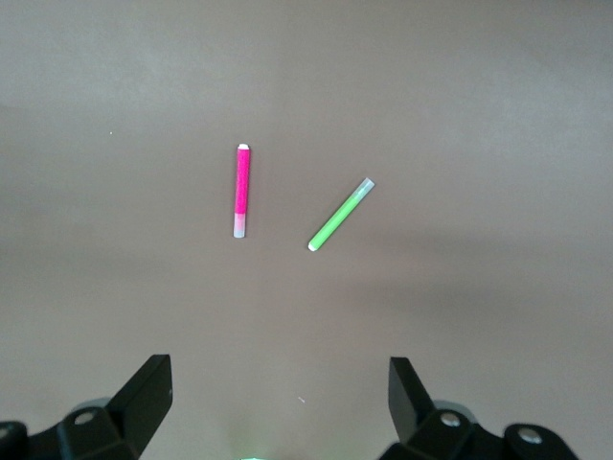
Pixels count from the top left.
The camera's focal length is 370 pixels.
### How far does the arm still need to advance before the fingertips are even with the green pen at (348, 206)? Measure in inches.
I'd say 14.7 inches.

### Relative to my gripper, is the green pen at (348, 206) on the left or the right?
It's right for the green pen at (348, 206).

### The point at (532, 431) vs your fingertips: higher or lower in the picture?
The point at (532, 431) is lower in the picture.

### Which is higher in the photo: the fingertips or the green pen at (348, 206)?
The green pen at (348, 206) is higher in the photo.

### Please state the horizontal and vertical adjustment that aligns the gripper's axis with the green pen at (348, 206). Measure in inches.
It's 2.8 inches right and 2.1 inches up.

